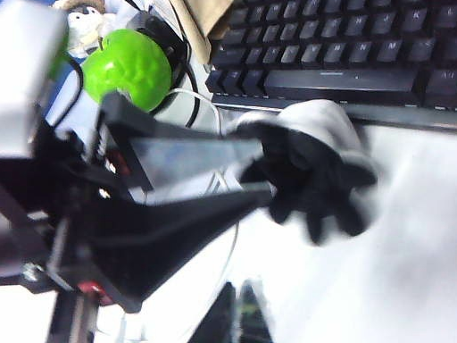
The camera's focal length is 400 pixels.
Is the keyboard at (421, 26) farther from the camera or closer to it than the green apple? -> Closer.
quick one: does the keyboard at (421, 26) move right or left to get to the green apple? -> Left.
